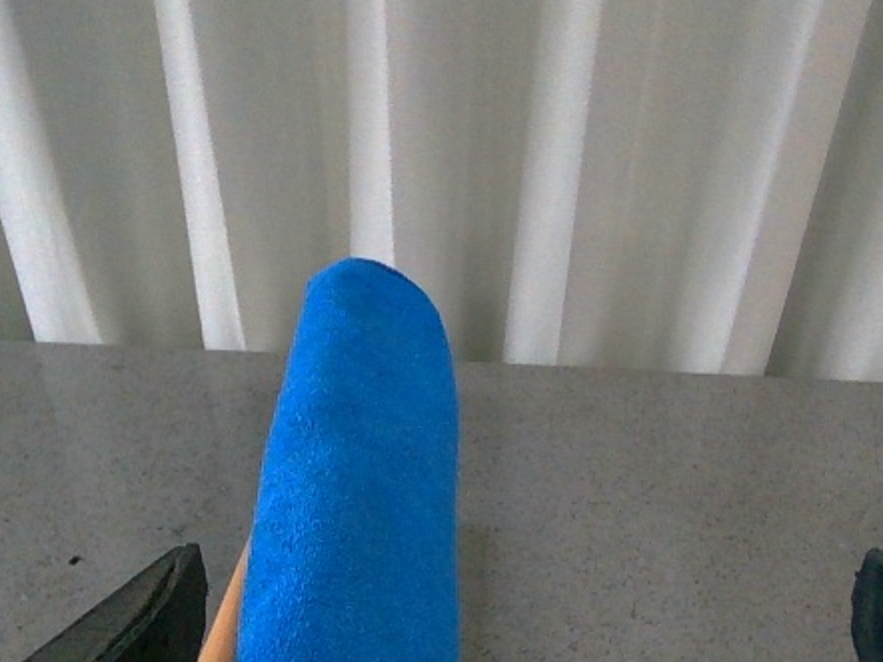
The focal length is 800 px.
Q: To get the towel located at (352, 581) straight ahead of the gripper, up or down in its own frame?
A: down
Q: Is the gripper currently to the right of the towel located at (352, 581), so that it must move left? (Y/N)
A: Y
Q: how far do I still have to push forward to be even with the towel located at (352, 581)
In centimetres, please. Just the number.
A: 13.7
